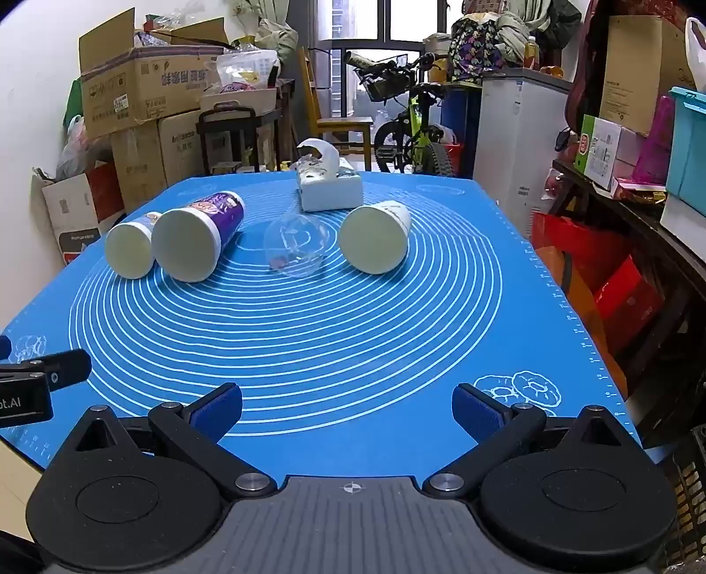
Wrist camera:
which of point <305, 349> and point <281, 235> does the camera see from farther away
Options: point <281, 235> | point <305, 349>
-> point <281, 235>
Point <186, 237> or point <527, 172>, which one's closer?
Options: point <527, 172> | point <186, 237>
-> point <186, 237>
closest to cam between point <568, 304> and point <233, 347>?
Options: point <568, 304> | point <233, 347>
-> point <233, 347>
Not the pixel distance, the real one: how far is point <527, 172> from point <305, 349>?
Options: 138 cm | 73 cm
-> 138 cm
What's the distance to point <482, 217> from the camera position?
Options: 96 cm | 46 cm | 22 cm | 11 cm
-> 46 cm
